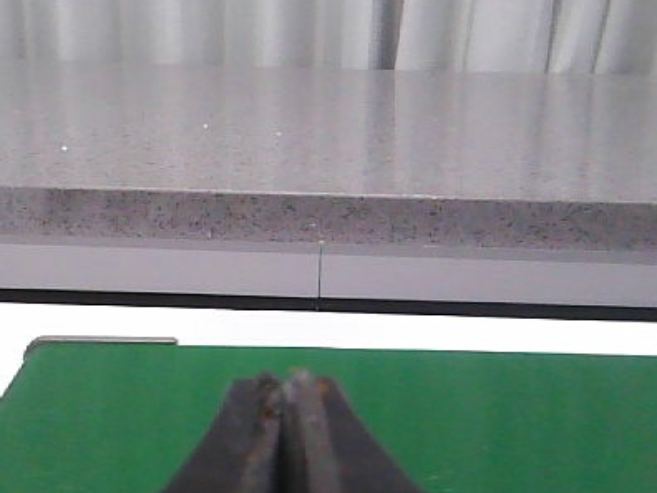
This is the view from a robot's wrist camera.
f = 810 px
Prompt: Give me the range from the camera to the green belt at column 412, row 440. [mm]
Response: 352 mm

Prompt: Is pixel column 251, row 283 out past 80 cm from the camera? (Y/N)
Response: N

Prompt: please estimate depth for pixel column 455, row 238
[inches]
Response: 24.0 in

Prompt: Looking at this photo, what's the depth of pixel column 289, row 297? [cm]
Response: 63.7 cm

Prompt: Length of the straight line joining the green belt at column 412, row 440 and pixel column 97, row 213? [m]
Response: 0.334 m

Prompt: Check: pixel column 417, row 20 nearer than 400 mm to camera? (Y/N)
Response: N

